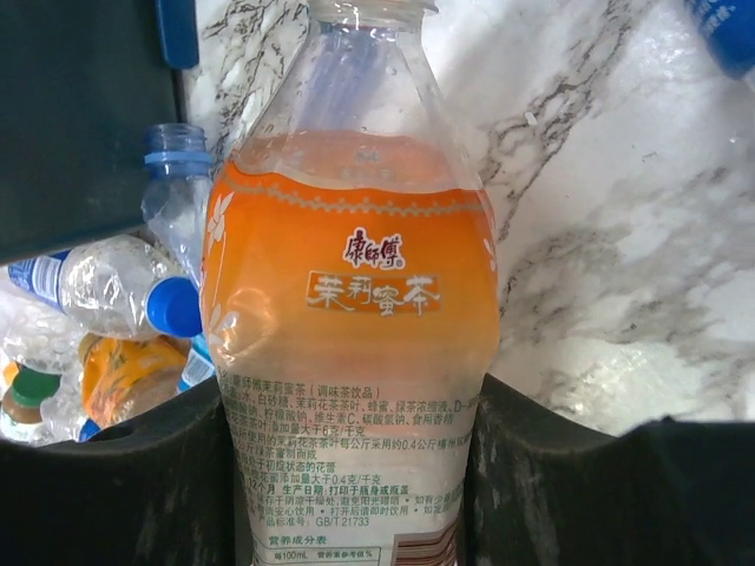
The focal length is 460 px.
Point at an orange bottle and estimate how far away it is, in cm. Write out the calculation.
Position in the image: (349, 282)
Edges: (203, 283), (496, 283)
Apparent size = 496 - 203 = 293 px
Real size ~ 5.7 cm
Distance = focal length * real size / apparent size = 460 * 5.7 / 293 = 8.9 cm
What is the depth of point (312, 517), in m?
0.086
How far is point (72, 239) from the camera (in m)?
0.217
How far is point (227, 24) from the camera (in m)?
0.222
